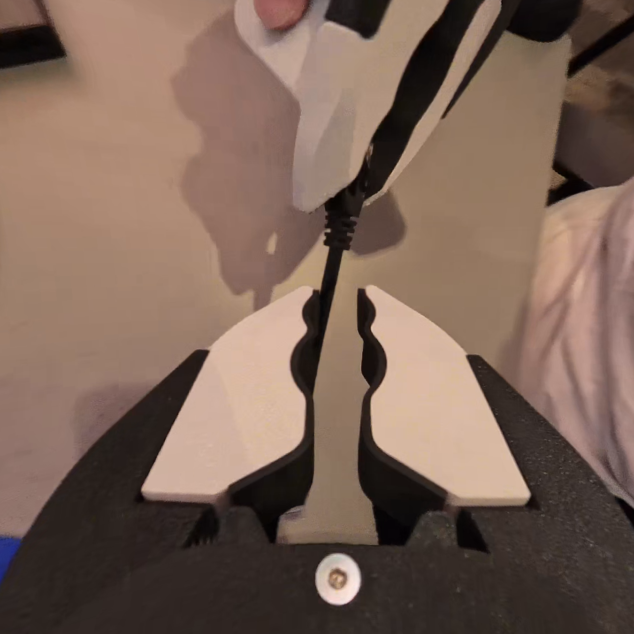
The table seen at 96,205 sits 0.228 meters from the camera.
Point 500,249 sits 0.291 meters from the camera.
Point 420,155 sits 0.277 meters from the camera.
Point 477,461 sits 0.068 meters from the camera.
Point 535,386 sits 0.352 meters from the camera.
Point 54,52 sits 0.222 meters from the camera.
